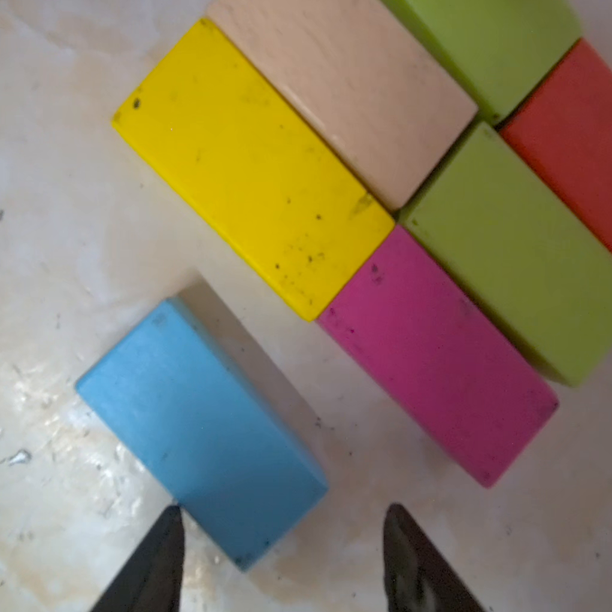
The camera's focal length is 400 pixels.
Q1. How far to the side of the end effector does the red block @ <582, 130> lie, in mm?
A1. right by 73 millimetres

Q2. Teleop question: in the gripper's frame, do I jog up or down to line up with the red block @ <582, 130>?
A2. up

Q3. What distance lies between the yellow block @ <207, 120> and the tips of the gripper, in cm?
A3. 9.0 centimetres

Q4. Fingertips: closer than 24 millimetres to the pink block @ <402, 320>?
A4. no

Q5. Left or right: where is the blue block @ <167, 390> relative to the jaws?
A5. left

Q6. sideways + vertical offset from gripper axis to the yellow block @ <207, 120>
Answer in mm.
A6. left by 15 millimetres, up by 82 millimetres

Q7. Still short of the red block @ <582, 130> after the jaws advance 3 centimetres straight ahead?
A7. yes

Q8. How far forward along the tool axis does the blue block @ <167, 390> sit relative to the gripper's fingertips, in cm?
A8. 1.0 centimetres

